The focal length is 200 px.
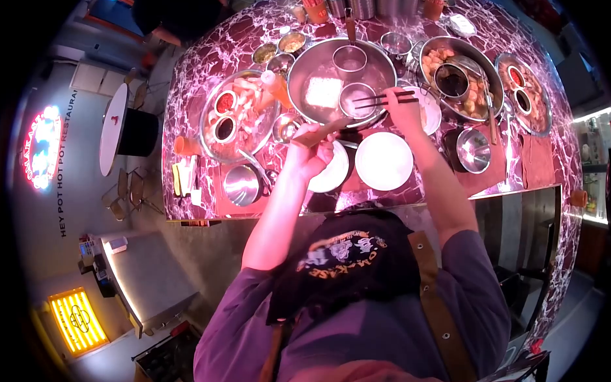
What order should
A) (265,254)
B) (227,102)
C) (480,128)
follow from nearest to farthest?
1. (265,254)
2. (480,128)
3. (227,102)

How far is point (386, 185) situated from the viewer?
55.5 centimetres

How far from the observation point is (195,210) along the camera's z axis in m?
0.875

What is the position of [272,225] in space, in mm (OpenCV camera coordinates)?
(-68, 69, 398)

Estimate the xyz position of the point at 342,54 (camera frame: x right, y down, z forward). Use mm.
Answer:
(134, -528, 632)

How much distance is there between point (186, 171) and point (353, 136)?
0.756m

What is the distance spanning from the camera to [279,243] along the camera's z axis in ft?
1.291

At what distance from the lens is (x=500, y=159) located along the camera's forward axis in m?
0.479

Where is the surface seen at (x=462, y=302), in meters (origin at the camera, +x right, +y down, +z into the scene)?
(0.185, 0.135, 0.155)

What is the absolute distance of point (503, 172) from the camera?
1.586 feet

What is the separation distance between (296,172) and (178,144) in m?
0.703

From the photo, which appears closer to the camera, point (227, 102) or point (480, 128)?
point (480, 128)

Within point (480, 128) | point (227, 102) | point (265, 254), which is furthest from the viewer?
point (227, 102)

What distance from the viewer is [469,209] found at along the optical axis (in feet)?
0.987

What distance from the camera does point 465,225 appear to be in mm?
293

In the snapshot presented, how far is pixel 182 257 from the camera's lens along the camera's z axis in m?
2.033

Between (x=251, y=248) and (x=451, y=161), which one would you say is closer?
(x=251, y=248)

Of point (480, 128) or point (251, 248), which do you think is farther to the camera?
point (480, 128)

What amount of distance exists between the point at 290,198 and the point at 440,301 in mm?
318

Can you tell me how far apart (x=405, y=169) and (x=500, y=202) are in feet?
4.424

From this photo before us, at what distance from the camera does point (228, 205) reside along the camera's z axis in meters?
0.793

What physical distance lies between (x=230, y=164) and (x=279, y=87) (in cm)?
38.8

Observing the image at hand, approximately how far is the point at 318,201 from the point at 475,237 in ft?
1.663
